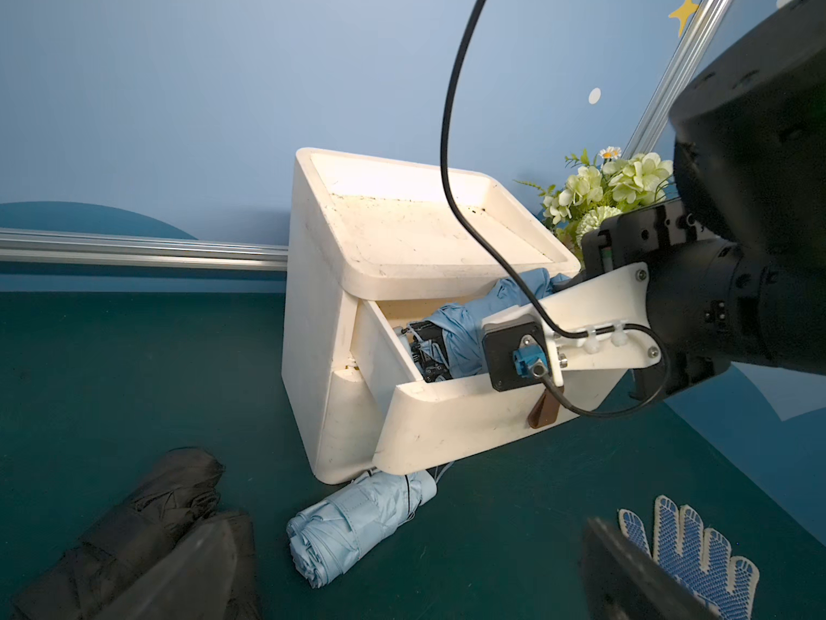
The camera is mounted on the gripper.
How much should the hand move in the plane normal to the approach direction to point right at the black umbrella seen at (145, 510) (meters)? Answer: Left: 0.201 meters, down: 0.162 meters.
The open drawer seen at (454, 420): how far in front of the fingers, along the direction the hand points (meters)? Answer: 0.116 meters.
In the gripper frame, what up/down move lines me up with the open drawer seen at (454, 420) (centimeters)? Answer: Down: 7.2 centimeters.
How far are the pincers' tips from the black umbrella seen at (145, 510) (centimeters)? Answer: 28.7 centimeters.
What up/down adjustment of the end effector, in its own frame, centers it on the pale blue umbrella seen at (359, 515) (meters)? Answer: Down: 0.201 meters.
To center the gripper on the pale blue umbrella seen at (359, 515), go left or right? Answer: Left.
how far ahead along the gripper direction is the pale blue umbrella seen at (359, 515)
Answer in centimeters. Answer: 14.8 centimeters.
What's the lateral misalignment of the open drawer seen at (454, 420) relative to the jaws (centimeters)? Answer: Right: 3.0 centimeters.
